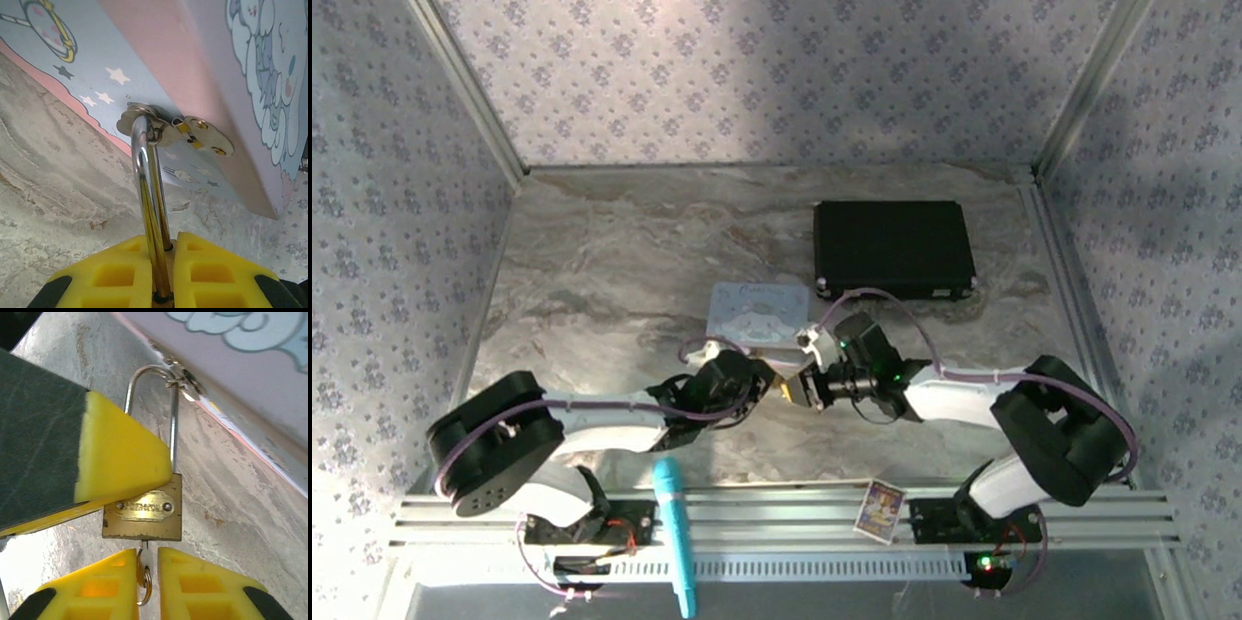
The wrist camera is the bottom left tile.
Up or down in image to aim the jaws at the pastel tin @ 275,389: up
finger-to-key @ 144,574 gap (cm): 0.6
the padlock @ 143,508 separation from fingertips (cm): 2.0
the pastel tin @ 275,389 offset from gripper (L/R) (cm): right 3.0
